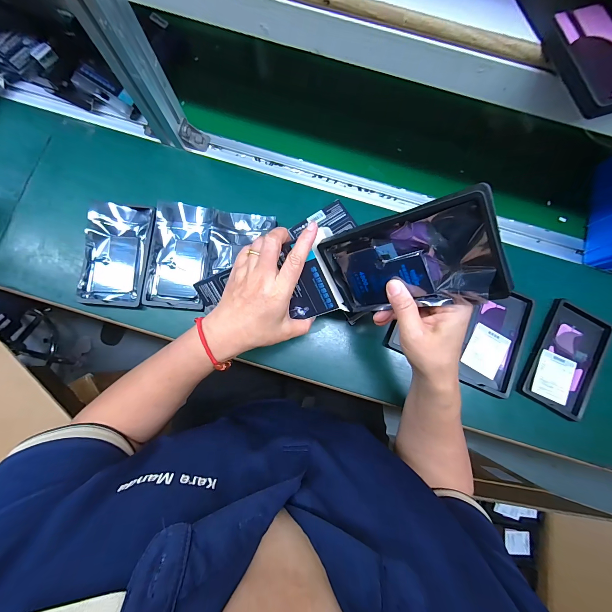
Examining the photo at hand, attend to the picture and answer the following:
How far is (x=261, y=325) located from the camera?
29.7 centimetres

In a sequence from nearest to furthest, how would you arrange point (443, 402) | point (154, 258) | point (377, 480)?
point (377, 480) < point (443, 402) < point (154, 258)

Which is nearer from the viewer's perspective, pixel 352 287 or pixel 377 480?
pixel 377 480

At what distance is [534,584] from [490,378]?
73.5 centimetres

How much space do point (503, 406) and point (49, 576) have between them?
514 mm

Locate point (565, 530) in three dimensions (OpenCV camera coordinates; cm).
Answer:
(65.5, 56.6, 71.0)

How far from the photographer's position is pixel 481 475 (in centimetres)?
82.1

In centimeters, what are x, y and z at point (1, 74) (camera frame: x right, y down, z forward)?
(-50.1, -38.1, 46.2)

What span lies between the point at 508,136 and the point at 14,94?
965 millimetres

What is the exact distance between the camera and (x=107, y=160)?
460 millimetres

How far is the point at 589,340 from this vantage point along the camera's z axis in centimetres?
42.8

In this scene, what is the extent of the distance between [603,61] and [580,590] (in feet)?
3.65

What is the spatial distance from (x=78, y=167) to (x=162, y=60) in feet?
0.79

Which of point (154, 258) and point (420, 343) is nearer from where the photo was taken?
point (420, 343)

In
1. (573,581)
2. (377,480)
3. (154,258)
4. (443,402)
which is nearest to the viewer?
(377,480)

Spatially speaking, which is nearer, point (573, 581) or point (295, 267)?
point (295, 267)

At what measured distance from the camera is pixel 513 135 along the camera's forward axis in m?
0.63

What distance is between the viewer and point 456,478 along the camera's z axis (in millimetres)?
333

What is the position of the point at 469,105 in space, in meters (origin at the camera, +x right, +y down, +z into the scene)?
(0.389, -0.477, 0.670)

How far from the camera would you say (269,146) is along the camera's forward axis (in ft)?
2.44

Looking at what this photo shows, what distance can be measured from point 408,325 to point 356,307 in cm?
7.4

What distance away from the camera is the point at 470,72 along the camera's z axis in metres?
0.28

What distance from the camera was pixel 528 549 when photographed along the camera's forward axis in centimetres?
73.6
